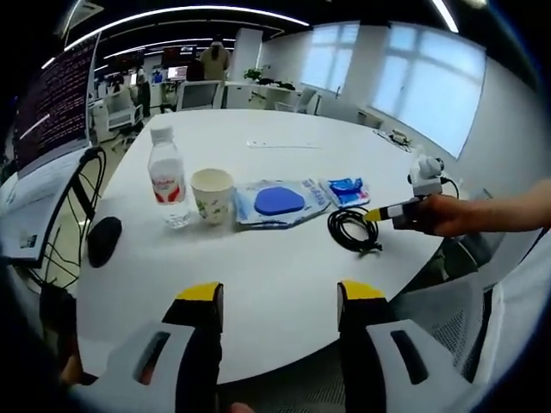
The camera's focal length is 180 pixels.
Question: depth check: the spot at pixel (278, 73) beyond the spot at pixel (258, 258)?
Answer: yes

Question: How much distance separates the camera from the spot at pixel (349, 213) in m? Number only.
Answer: 0.39

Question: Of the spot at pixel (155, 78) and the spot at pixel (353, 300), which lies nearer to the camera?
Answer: spot at pixel (353, 300)

